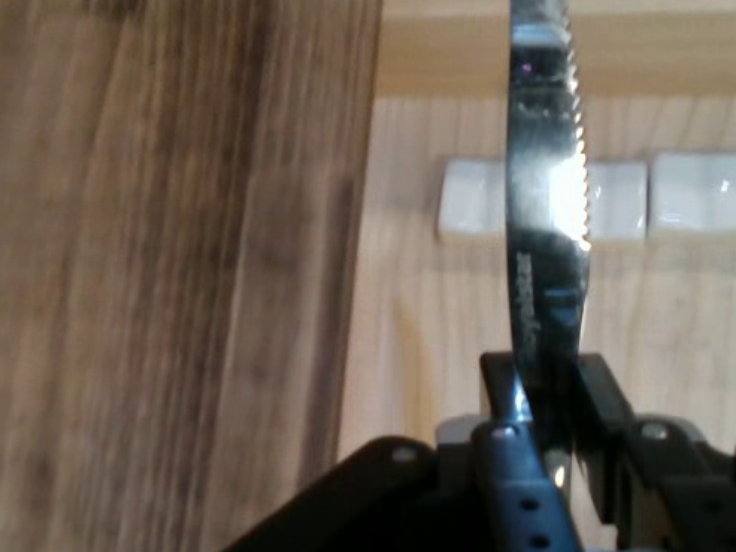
Relative to the point at (579, 285), the point at (78, 14) is further back by 10 inches.
The straight-line distance between the point at (326, 123) and the knife at (545, 160) is 9 inches.
The knife at (545, 160) appears at a camera distance of 7 inches.
The point at (47, 84) appears at a camera distance of 17 inches.
In this image, the depth of the point at (345, 29) is roughly 16 inches.
The image puts the point at (523, 446) at a depth of 5 inches.
Between the point at (326, 123) and the point at (490, 167), the one more in the foreground is the point at (326, 123).
